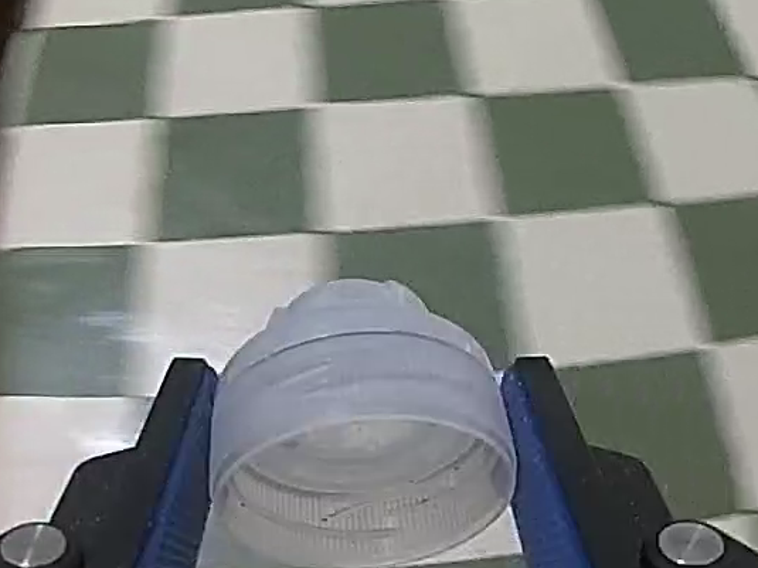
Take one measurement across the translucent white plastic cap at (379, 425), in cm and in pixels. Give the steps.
True span: about 3.8 cm
Endpoints: (213, 425), (506, 425)
Span in pixels = 506 - 213 = 293 px
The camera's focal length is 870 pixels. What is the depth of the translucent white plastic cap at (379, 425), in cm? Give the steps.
Depth = focal length * true span / span in pixels = 870 * 3.8 / 293 = 11.3 cm
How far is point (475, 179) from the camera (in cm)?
40.8
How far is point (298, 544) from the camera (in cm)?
11.4
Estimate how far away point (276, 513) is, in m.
0.11
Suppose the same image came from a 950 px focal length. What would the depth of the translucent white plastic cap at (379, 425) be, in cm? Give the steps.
Depth = focal length * true span / span in pixels = 950 * 3.8 / 293 = 12.3 cm
